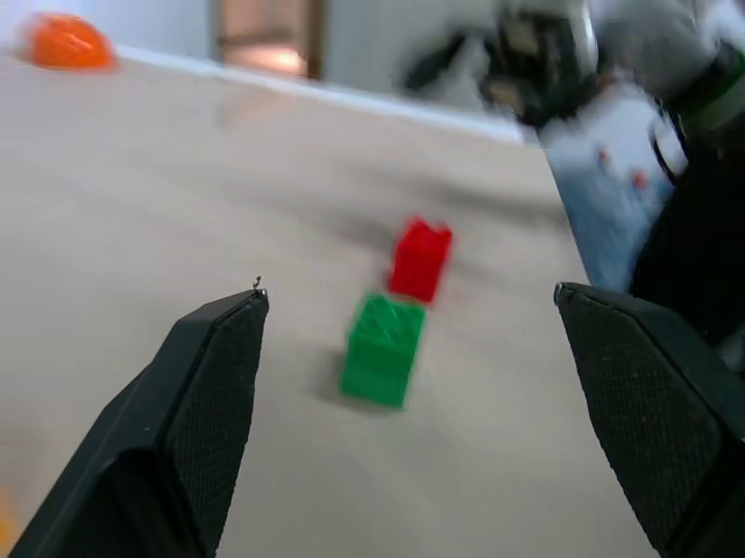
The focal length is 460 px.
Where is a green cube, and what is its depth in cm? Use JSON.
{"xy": [384, 350], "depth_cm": 20.0}
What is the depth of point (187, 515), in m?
0.063
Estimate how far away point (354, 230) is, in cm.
34.9
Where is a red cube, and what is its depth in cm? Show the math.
Pixel: (420, 259)
Opposite edges: (394, 251), (443, 267)
Apparent size = √((443 - 394)² + (267 - 251)²) = 52 px
Actual size ≈ 3.1 cm
Depth = focal length · actual size / apparent size = 460 · 3.1 / 52 = 27.4 cm
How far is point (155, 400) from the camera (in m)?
0.063
